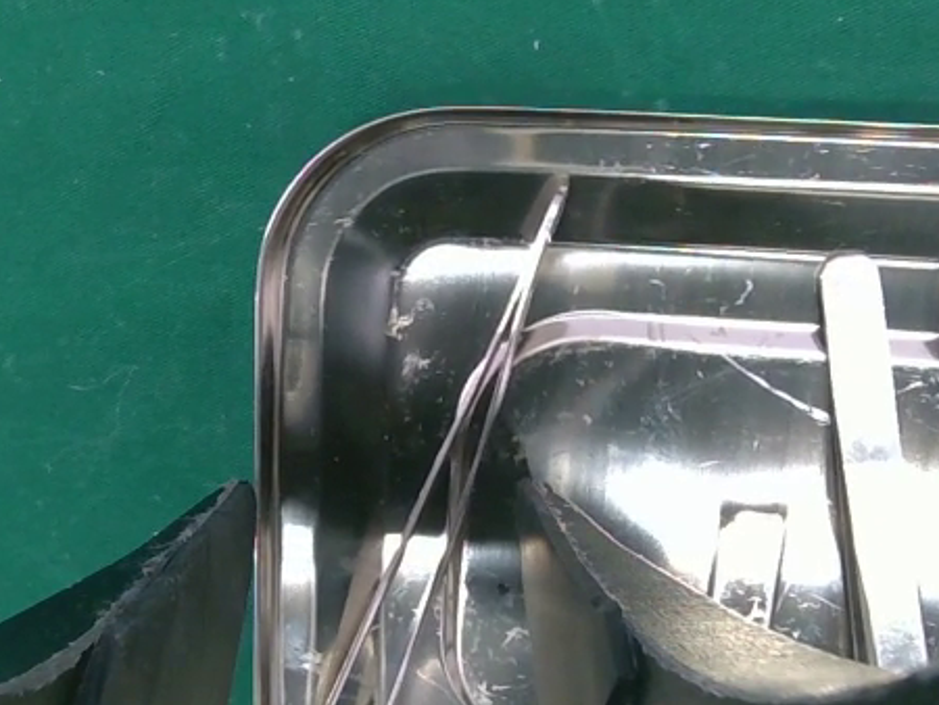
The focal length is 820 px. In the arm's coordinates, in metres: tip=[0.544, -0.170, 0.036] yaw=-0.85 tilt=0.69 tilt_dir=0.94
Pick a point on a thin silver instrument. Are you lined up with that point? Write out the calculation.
Thin silver instrument: pixel (867, 428)
Going straight down, the gripper lands at: (401, 471)
Offset right in the picture ≈ 0.085 m
Offset up in the picture ≈ 0.012 m
Picture right, in the arm's axes = (cos(yaw), sin(yaw)) = (cos(-0.85), sin(-0.85)) = (0.660, -0.751)
Picture up, in the arm's axes = (-sin(yaw), cos(yaw)) = (0.751, 0.660)
Move = offset right × picture right + offset up × picture up = 0.085 × (0.660, -0.751) + 0.012 × (0.751, 0.660) = (0.065, -0.056) m
Target = tip + move = (0.544, -0.170) + (0.065, -0.056) = (0.609, -0.226) m
Length of the move = √(0.065² + (-0.056)²) = 0.086 m
Lined up (within 0.02 m)? 0.086 ≥ 0.02, so no
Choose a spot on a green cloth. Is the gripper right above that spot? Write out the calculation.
Green cloth: pixel (51, 74)
Going straight down, the gripper lands at: (401, 471)
Offset right in the picture ≈ -0.068 m
Offset up in the picture ≈ 0.076 m
Picture right, in the arm's axes = (cos(yaw), sin(yaw)) = (cos(-0.85), sin(-0.85)) = (0.660, -0.751)
Picture up, in the arm's axes = (-sin(yaw), cos(yaw)) = (0.751, 0.660)
Move = offset right × picture right + offset up × picture up = -0.068 × (0.660, -0.751) + 0.076 × (0.751, 0.660) = (0.012, 0.101) m
Target = tip + move = (0.544, -0.170) + (0.012, 0.101) = (0.556, -0.069) m
Length of the move = √(0.012² + 0.101²) = 0.102 m
Lined up (within 0.02 m)? 0.102 ≥ 0.02, so no
